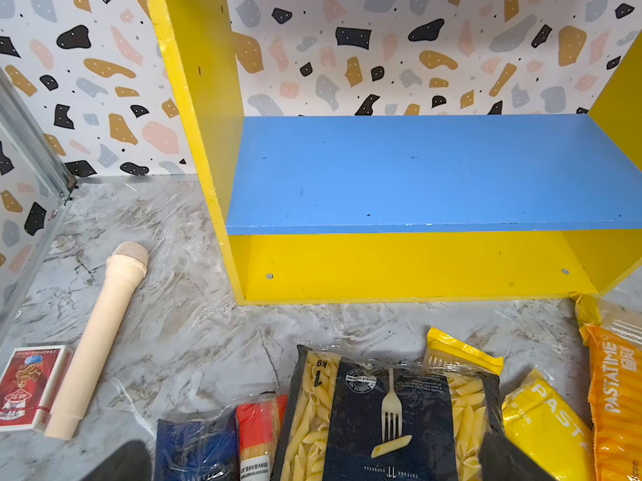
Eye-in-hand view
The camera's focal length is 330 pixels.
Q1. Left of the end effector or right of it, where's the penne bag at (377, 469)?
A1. Right

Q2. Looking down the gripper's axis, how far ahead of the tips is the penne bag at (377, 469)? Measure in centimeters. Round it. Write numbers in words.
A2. Twelve centimetres

